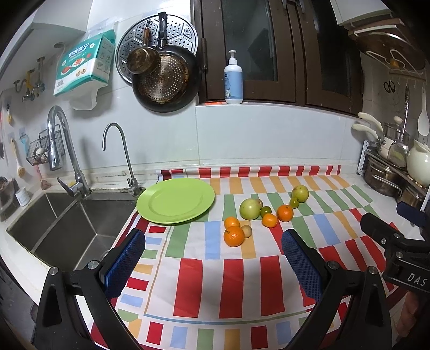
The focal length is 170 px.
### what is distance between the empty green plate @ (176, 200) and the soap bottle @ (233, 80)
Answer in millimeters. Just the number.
407

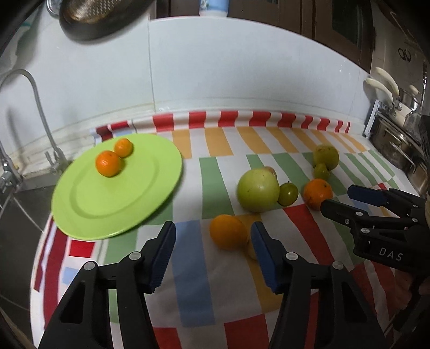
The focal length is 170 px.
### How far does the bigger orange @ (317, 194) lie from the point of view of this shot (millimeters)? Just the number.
172

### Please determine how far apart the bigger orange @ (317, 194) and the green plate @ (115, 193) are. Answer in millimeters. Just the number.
261

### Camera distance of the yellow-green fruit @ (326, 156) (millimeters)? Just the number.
221

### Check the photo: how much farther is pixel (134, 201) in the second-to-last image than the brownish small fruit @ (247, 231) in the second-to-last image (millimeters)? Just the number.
178

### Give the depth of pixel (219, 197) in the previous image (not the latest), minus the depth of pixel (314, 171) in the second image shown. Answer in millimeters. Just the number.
242

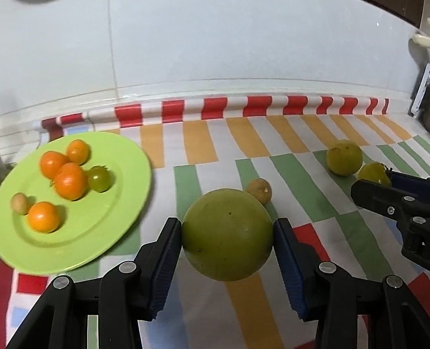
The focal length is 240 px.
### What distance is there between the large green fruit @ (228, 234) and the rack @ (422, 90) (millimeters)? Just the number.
672

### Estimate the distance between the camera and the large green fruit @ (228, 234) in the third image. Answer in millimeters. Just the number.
100

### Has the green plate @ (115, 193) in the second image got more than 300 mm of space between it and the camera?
No

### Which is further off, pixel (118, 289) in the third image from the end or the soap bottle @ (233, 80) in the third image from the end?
soap bottle @ (233, 80) in the third image from the end

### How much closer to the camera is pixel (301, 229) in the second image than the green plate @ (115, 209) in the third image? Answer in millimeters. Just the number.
53

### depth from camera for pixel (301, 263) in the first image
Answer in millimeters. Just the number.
75

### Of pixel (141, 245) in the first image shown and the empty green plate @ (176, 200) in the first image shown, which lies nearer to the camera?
pixel (141, 245) in the first image shown

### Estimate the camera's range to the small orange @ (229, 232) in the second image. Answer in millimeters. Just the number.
140

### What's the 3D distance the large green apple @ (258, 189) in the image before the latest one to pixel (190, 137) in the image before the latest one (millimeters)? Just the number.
193

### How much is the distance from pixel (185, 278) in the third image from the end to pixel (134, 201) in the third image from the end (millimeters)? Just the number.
349

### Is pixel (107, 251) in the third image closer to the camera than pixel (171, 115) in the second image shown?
Yes

